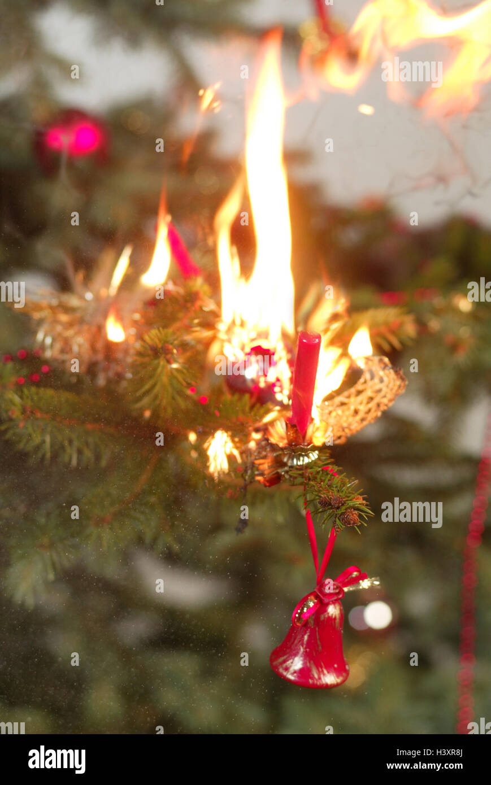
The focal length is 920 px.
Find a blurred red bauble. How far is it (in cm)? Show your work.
Pixel: (70, 138)
Edges: (34, 148), (107, 130)
Size in the image = √((107 − 34)² + (148 − 130)²) = 75 px
Real size ≈ 5.2 cm
Depth = focal length × real size / size in the image = 920 × 5.2 / 75 = 63.8 cm
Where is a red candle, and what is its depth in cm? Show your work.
Pixel: (304, 379)
Edges: (302, 437), (309, 333)
Size in the image = √((309 − 302)² + (437 − 333)²) = 104 px
Real size ≈ 5.1 cm
Depth = focal length × real size / size in the image = 920 × 5.1 / 104 = 45.1 cm
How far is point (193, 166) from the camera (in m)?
0.679
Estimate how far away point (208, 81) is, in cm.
67.7
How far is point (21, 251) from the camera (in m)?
0.621
